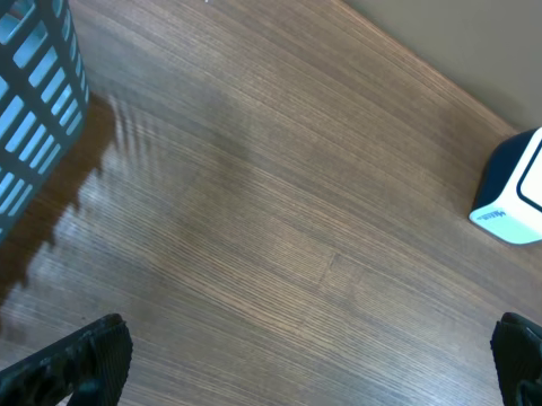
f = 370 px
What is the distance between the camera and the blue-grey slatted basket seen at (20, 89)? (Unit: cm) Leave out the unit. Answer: 20.2
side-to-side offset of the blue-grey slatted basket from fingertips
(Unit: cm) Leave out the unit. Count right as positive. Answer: -16.3
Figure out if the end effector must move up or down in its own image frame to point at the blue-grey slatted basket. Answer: up
